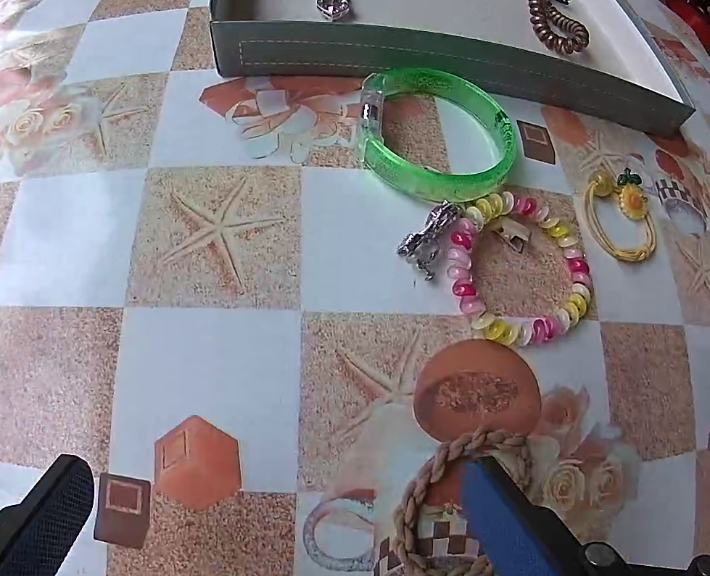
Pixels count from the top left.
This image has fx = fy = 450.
Operator: Is the camera closer to the spot at 89,6 than to the spot at 62,159?
[A] No
[B] Yes
Robot: [A]
Operator: how far between the spot at 586,449 and the spot at 62,159
[A] 262 mm
[B] 535 mm
Robot: [A]
Operator: Camera-to-spot at 483,155 range?
[A] 201 mm
[B] 325 mm
[C] 124 mm
Robot: [A]
Operator: Which is the more faraway one, the spot at 47,240 or the spot at 45,9?
[A] the spot at 45,9
[B] the spot at 47,240
Robot: [A]
